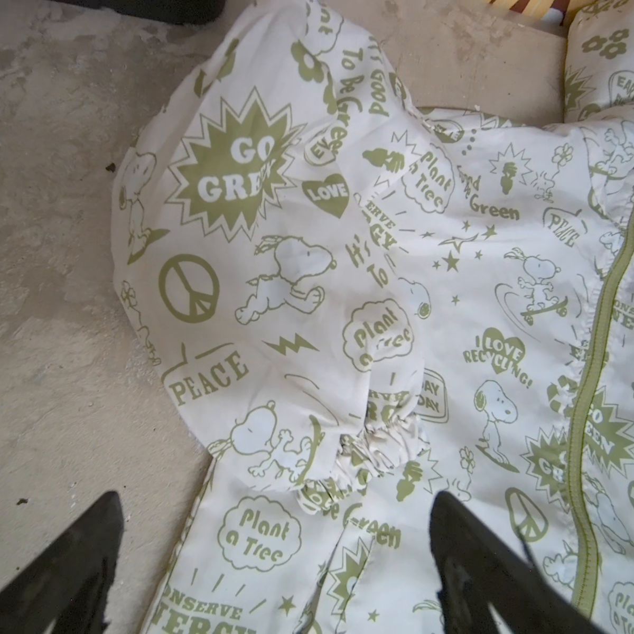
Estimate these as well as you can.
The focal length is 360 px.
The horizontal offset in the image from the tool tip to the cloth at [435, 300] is 11.8 centimeters right.
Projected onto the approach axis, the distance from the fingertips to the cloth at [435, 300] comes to 17.6 centimeters.
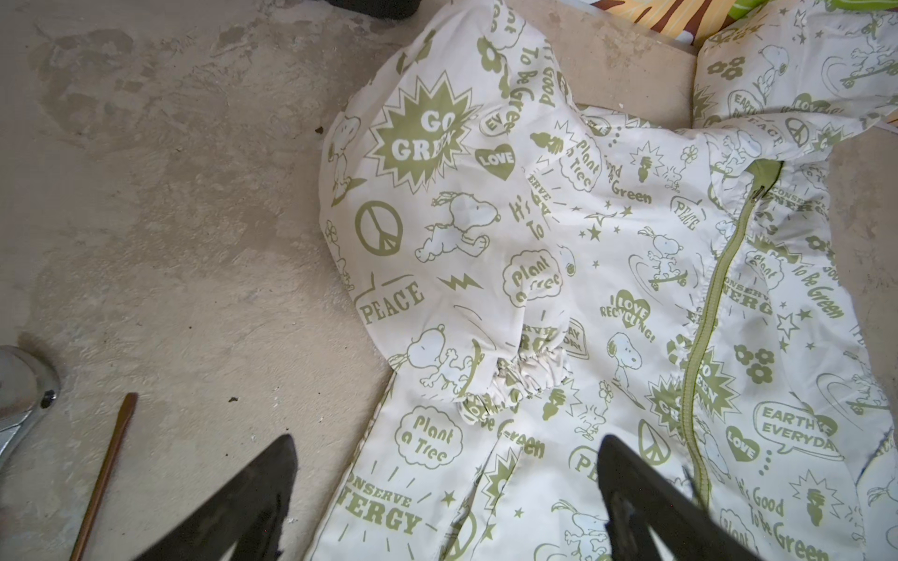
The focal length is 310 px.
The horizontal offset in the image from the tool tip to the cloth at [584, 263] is 12.4 centimeters right.
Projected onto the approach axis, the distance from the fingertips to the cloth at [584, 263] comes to 19.5 centimeters.
